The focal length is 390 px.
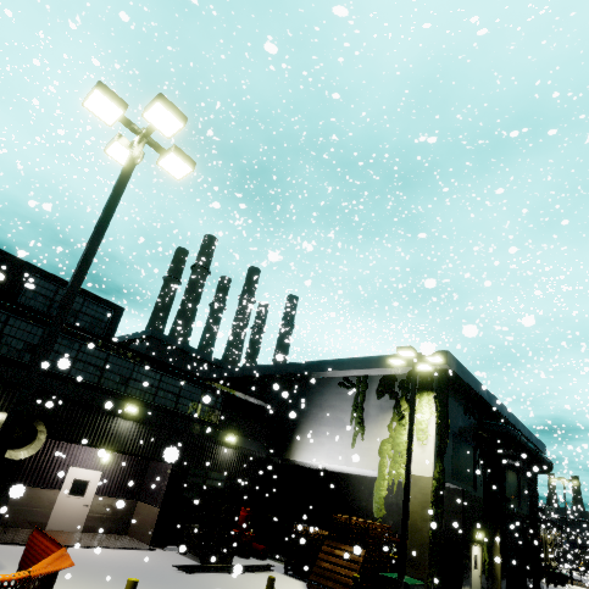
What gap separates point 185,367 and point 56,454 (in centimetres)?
3008

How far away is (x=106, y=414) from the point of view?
15855 mm

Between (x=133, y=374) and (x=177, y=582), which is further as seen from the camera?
(x=133, y=374)

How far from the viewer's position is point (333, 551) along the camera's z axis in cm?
1513

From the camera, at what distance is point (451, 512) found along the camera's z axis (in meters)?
18.8

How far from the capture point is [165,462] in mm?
16812

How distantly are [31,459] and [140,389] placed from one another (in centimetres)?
488

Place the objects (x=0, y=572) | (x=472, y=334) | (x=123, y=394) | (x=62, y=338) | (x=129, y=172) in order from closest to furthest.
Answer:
1. (x=472, y=334)
2. (x=129, y=172)
3. (x=0, y=572)
4. (x=62, y=338)
5. (x=123, y=394)

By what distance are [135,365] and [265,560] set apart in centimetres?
1162

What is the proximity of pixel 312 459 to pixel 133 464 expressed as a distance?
944 centimetres

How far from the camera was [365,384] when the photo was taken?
2137 centimetres

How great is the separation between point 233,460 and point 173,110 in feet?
57.4

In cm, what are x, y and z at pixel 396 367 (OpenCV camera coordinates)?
(521, 389, 1966)

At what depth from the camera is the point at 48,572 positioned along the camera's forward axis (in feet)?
22.1

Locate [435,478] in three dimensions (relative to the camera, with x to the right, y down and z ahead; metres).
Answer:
(6.22, 8.22, 16.61)

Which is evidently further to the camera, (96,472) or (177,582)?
(96,472)

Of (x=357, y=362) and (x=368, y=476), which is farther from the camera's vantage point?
(x=368, y=476)

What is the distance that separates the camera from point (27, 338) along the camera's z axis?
14432mm

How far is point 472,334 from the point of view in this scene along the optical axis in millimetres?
4566

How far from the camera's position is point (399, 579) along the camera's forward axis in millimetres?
13629

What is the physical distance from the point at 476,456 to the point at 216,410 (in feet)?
50.7

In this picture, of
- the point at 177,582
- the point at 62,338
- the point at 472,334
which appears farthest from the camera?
the point at 62,338

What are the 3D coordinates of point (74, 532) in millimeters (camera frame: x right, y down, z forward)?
(-9356, 10246, 15694)
